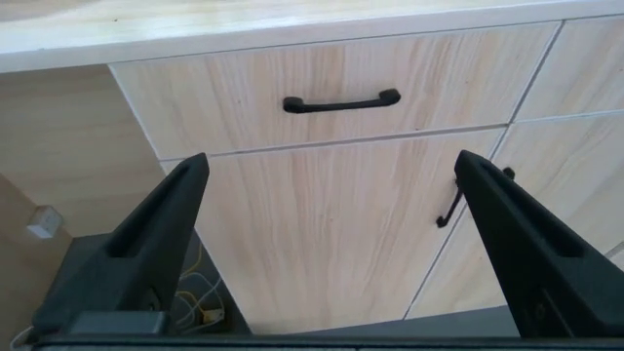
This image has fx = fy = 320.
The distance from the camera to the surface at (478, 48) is 348 millimeters.
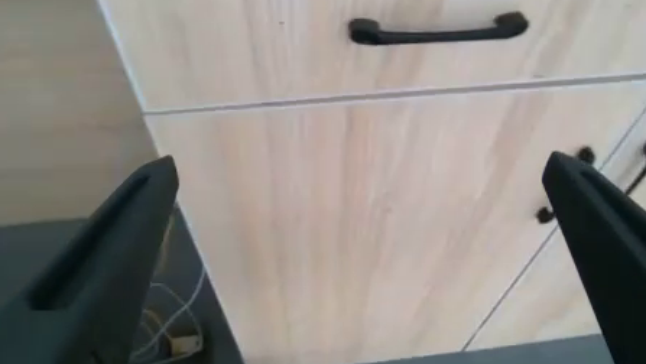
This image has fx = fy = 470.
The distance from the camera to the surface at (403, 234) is 620 millimeters.
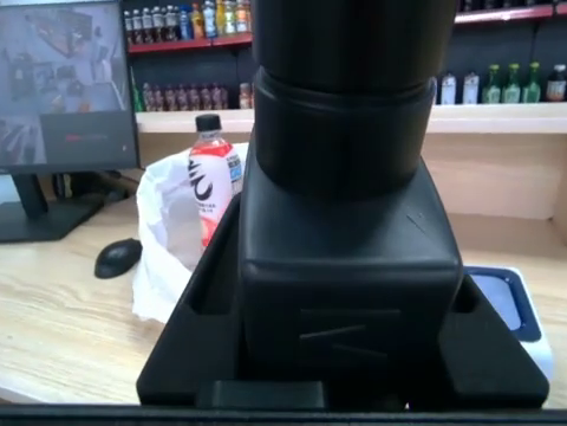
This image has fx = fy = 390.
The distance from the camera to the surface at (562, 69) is 1684 millimeters.
